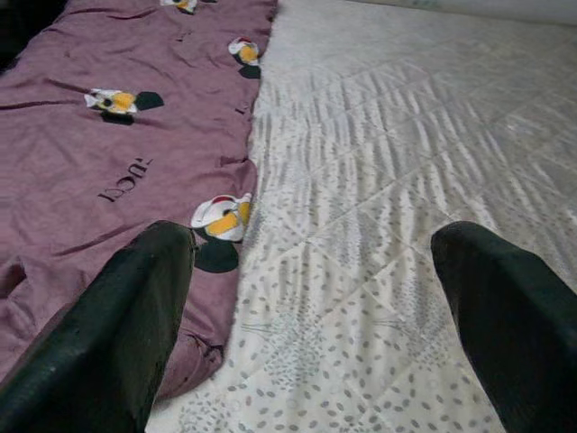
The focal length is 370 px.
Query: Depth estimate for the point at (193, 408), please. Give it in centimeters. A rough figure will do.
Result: Around 35 cm
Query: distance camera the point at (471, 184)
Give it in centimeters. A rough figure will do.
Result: Around 59 cm
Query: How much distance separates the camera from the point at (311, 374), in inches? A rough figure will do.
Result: Around 15 in
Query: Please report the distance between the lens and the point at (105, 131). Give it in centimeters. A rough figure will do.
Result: Around 58 cm
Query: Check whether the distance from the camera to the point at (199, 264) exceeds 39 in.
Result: No
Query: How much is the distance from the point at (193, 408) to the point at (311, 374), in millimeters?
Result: Around 118 mm
